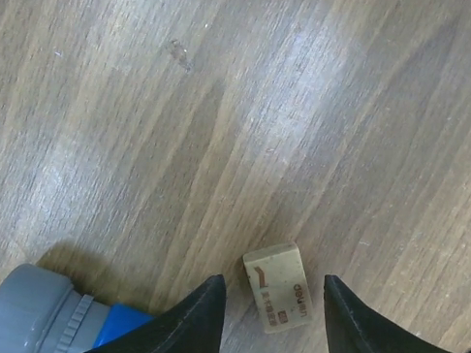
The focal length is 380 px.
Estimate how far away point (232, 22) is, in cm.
13.5
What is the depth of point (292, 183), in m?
0.153
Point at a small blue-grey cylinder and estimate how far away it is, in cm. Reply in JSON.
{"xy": [53, 314], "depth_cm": 12.3}
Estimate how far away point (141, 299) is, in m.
0.154
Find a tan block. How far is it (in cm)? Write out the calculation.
Location: (278, 288)
Endpoints: (268, 248), (291, 328)
Apparent size = sqrt((291 - 268)^2 + (328 - 248)^2) = 83 px
Actual size ≈ 3.4 cm
Distance = focal length * actual size / apparent size = 380 * 3.4 / 83 = 15.6 cm
